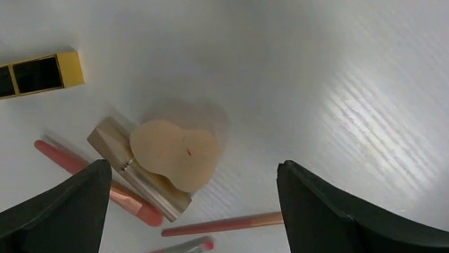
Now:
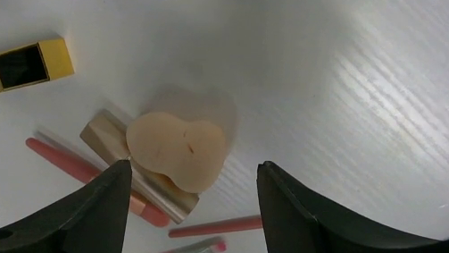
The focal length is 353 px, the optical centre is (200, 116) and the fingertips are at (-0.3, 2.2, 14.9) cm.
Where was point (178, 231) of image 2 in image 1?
[171, 231]
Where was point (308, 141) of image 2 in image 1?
[290, 151]
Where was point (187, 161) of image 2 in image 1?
[184, 164]
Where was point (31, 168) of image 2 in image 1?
[36, 169]
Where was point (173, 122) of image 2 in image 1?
[173, 130]
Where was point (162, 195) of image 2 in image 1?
[158, 195]
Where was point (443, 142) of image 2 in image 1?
[402, 155]
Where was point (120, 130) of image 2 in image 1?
[124, 136]
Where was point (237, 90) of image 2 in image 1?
[230, 104]
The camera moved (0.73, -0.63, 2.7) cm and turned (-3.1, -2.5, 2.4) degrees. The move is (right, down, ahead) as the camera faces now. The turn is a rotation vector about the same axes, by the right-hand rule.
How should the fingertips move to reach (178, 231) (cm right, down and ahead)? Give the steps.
Same point in image 1: (171, 231)
Lens distortion: small
Without the rotation = (171, 231) rotated by (3.1, 2.5, -2.4) degrees = (191, 211)
Shift in y = 211 − 231 = -20 px
Pixels from centre = 211 − 116 = 95 px
Depth = (focal length × move down − pixels from centre × move ahead) / shift = (353 × (-0.63) − 95 × 2.7) / (-20) = (-222.39 − 256.5) / (-20) = -478.89 / (-20) = 23.9 cm
Right of the camera = (x − centre x) × depth / focal length = (178 − 200) × 23.9 / 353 = -1.5 cm
Down from the camera = (y − centre y) × depth / focal length = (231 − 116) × 23.9 / 353 = 7.8 cm
Offset = (right, down, depth) − fingertips = (-1.5, 7.8, 23.9) − (-0.3, 2.2, 14.9) = (-1.2, 5.6, 9.0) cm
Between the fingers? no
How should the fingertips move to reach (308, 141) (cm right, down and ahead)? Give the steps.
Same point in image 1: (290, 151)
Lens distortion: small
Without the rotation = (290, 151) rotated by (3.1, 2.5, -2.4) degrees = (307, 128)
Shift in y = 128 − 141 = -13 px
Pixels from centre = 128 − 116 = 12 px
Depth = (focal length × move down − pixels from centre × move ahead) / shift = (353 × (-0.63) − 12 × 2.7) / (-13) = (-222.39 − 32.4) / (-13) = -254.79 / (-13) = 19.6 cm
Right of the camera = (x − centre x) × depth / focal length = (308 − 200) × 19.6 / 353 = 6.0 cm
Down from the camera = (y − centre y) × depth / focal length = (141 − 116) × 19.6 / 353 = 1.4 cm
Offset = (right, down, depth) − fingertips = (6.0, 1.4, 19.6) − (-0.3, 2.2, 14.9) = (6.3, -0.8, 4.7) cm
Between the fingers? no
